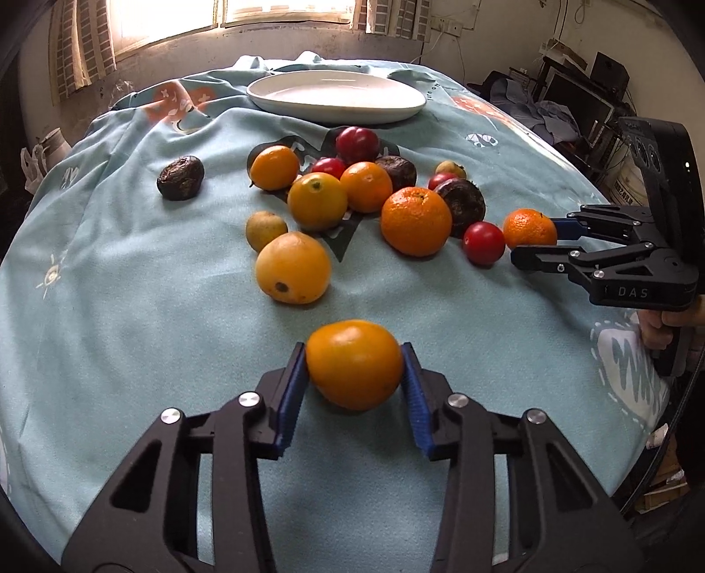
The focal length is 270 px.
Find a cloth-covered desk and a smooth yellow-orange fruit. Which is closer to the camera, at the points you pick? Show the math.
Cloth-covered desk: pixel (132, 309), depth ≈ 12.4 cm
Smooth yellow-orange fruit: pixel (355, 364), depth ≈ 9.6 cm
Comparison: 9.6 < 12.4
Answer: smooth yellow-orange fruit
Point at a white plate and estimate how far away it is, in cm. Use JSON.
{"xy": [335, 98], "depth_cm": 34.2}
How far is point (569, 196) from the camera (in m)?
0.27
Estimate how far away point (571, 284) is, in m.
0.17
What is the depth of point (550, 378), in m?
0.12
